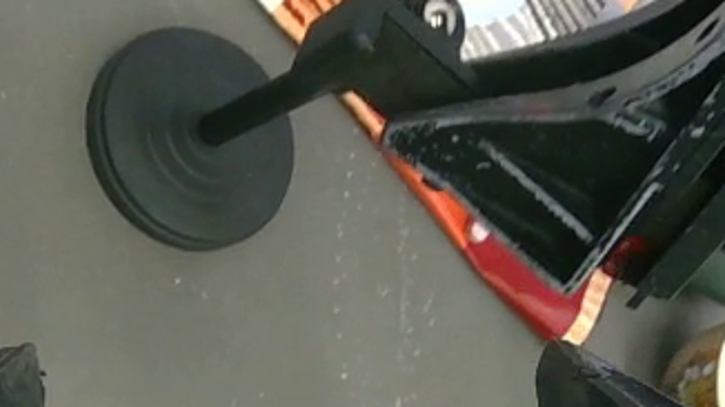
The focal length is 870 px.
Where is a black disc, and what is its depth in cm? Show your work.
Pixel: (196, 196)
Endpoints: (138, 38), (239, 241)
Size in the image = √((239 - 138)² + (241 - 38)²) = 227 px
Real size ≈ 11.0 cm
Depth = focal length × real size / size in the image = 870 × 11.0 / 227 = 42.2 cm
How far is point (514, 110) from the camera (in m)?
0.259
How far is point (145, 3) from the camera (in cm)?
43.8
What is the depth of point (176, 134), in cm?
41.7
